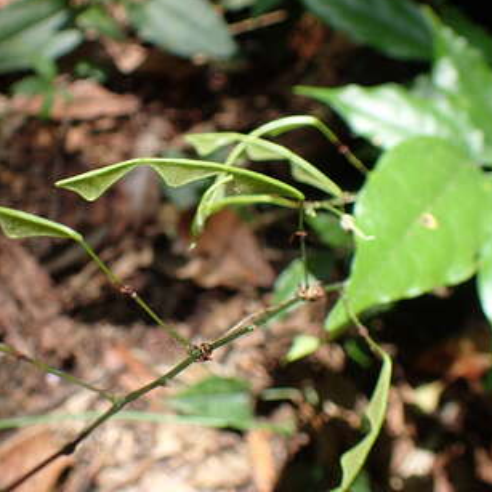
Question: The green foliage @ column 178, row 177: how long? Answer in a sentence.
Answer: Along its longest axis, the green foliage @ column 178, row 177 measures 3.7 centimetres.

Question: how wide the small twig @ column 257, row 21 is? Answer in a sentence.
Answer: The real width of the small twig @ column 257, row 21 is roughly 0.4 centimetres.

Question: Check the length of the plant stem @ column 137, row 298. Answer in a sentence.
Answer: The actual length of the plant stem @ column 137, row 298 is close to 2.7 centimetres.

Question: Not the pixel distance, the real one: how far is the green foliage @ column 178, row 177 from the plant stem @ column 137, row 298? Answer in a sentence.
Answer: The real-world distance between the green foliage @ column 178, row 177 and the plant stem @ column 137, row 298 is approximately 2.7 centimetres.

